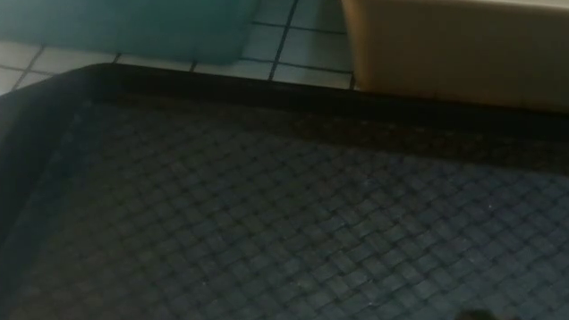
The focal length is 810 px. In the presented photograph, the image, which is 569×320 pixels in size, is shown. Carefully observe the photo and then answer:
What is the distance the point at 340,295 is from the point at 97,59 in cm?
22.4

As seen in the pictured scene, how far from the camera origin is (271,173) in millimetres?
425

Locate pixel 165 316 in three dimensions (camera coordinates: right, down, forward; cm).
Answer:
(-5.3, 7.0, 35.9)

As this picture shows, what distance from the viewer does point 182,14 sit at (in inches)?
17.79

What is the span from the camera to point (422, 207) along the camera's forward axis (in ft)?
1.339

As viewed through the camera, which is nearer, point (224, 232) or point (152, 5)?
point (224, 232)

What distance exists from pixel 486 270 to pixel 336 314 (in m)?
0.075

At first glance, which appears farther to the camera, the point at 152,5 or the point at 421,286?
the point at 152,5

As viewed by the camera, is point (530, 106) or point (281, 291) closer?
point (281, 291)

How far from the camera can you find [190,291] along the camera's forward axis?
1.211ft

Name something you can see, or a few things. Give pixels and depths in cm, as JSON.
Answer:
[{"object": "tray", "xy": [255, 250], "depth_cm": 38.7}]

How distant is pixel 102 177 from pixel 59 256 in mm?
54

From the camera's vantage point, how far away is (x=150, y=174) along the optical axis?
0.422 metres

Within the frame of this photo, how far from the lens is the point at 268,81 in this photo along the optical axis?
45.7 cm

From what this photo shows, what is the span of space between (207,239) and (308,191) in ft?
0.194

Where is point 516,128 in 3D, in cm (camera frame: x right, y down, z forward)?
(12.5, -1.7, 44.2)

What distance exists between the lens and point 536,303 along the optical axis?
1.209 feet

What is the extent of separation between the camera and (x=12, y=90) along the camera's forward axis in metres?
0.471
